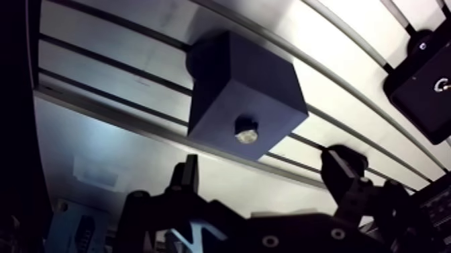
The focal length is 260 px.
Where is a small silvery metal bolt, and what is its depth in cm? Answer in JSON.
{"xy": [246, 133], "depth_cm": 20.5}
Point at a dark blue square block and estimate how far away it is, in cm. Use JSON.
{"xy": [241, 101], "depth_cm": 18.8}
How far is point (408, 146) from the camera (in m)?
0.34
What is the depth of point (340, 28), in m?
0.21
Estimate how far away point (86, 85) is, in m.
0.27
